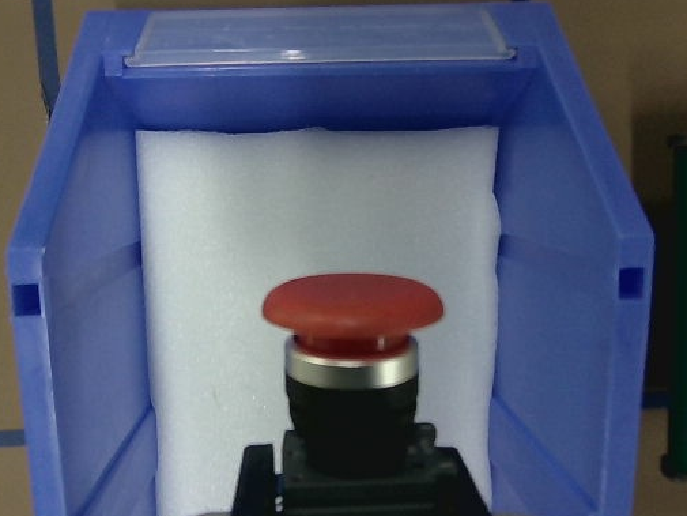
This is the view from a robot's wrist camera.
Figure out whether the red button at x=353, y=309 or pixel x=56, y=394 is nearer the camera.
The red button at x=353, y=309 is closer.
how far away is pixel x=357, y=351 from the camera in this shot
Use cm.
Roughly 13.8 centimeters.
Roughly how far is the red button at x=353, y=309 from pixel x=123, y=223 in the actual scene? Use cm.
Just about 16.8 centimeters.
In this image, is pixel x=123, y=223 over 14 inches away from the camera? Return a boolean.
False
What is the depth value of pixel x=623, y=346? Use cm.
Estimated at 20.6 centimeters.
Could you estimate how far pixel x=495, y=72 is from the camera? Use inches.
Estimated at 10.3 inches.
